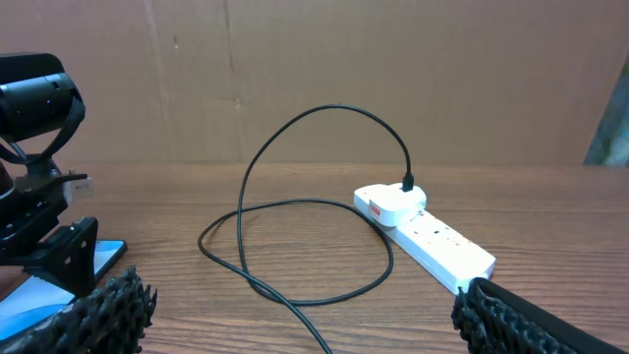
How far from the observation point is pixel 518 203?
479mm

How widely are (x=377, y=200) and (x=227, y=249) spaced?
0.20 m

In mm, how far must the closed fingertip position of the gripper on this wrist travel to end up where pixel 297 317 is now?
233

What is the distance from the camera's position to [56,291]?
1.082ft

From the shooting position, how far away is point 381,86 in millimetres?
568

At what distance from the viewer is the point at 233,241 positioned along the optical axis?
1.357ft

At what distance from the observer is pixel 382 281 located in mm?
343

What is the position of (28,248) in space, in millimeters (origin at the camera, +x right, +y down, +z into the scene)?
(-229, 59, 256)

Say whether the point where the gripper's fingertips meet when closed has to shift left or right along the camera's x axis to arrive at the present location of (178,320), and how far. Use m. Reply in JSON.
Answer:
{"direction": "left", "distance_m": 0.128}

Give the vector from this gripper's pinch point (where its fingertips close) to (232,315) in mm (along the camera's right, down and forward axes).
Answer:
(-77, 101, 214)

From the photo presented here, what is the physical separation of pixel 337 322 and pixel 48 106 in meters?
0.32

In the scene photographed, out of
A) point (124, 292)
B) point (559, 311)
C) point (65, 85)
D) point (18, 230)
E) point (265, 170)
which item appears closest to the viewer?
point (124, 292)

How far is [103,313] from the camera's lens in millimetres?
72

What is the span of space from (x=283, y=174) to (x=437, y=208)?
0.886 ft

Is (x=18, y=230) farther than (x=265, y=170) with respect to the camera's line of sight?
No

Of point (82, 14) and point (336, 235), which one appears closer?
point (336, 235)

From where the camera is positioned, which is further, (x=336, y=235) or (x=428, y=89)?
(x=428, y=89)

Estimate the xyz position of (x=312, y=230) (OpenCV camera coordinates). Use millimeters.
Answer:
(0, 74, 430)

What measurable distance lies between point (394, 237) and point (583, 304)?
191 millimetres

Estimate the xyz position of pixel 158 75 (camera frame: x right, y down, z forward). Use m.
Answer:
(-0.283, -0.186, 0.586)

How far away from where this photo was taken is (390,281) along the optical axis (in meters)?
0.34

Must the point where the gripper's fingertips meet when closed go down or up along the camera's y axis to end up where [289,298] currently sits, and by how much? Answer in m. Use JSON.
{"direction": "down", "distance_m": 0.091}

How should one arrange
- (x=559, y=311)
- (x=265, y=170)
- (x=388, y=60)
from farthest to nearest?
1. (x=265, y=170)
2. (x=388, y=60)
3. (x=559, y=311)

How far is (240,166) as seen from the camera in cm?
62.4

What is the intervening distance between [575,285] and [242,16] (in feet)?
1.93

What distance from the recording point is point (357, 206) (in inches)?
18.17

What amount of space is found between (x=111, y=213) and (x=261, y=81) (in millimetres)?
329
